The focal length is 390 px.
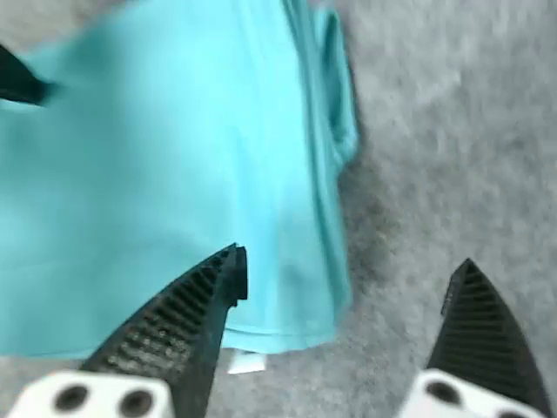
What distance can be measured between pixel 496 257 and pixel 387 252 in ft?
0.130

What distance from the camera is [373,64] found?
0.525ft

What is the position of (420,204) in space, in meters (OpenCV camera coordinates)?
(0.058, 0.000, 0.156)

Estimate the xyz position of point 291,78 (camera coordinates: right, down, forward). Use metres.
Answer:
(0.007, -0.049, 0.153)

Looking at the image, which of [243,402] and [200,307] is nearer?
[200,307]

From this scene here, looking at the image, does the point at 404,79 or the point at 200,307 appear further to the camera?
the point at 404,79

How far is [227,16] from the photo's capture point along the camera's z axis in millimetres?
168

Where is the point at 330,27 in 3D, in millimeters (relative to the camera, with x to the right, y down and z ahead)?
(22, -70, 156)

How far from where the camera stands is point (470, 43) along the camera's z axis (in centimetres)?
15.1

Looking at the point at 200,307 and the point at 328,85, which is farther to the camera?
the point at 328,85

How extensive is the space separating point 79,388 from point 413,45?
0.157 m

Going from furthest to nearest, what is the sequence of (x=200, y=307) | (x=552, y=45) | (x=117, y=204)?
(x=117, y=204) > (x=552, y=45) > (x=200, y=307)

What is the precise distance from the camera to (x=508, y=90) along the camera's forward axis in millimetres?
149

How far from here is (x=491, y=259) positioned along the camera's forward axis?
0.151 meters

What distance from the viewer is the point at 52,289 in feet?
0.642

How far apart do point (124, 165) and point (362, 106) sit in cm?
11.0

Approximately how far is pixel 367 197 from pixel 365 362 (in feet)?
0.217

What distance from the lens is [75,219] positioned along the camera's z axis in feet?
0.630

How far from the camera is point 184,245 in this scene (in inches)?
6.96

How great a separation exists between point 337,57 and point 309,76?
0.015 m

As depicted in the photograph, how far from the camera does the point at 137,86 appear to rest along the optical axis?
18.2 cm

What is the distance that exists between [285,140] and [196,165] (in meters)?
0.044

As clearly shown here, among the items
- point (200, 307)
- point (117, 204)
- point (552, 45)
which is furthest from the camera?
point (117, 204)
